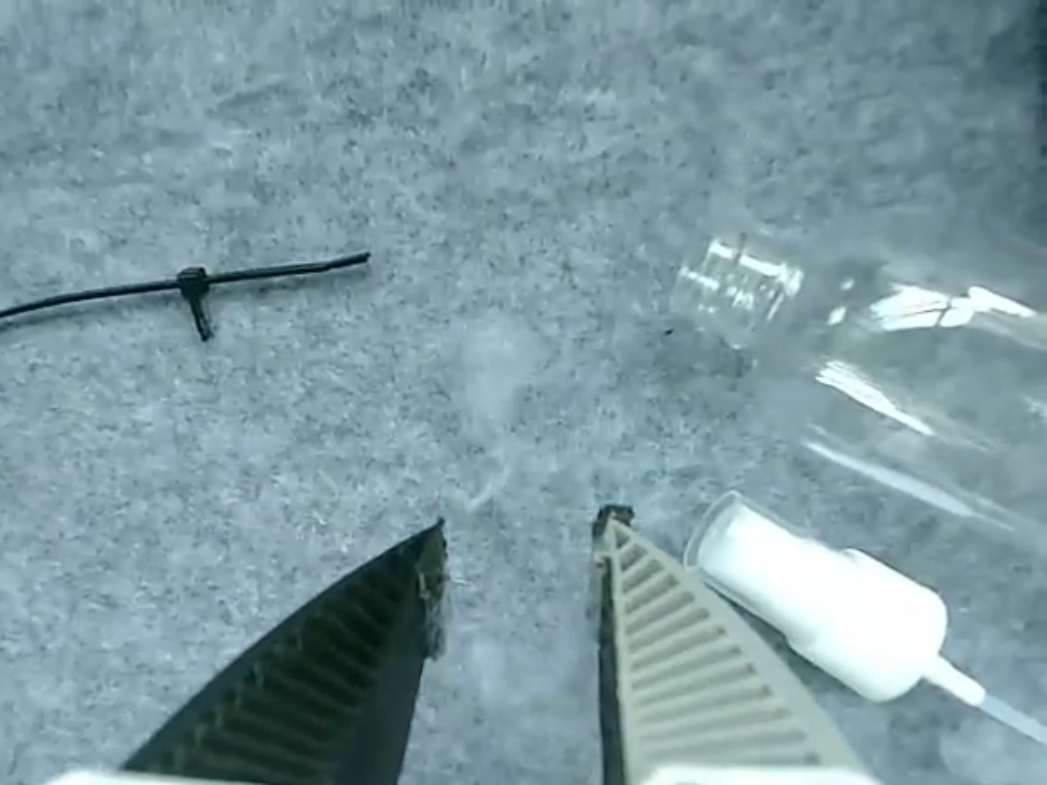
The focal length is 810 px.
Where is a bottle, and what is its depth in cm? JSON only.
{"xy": [896, 347], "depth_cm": 14.4}
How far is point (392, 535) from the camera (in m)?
0.17
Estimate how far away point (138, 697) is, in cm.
18.5
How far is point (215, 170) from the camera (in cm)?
15.0
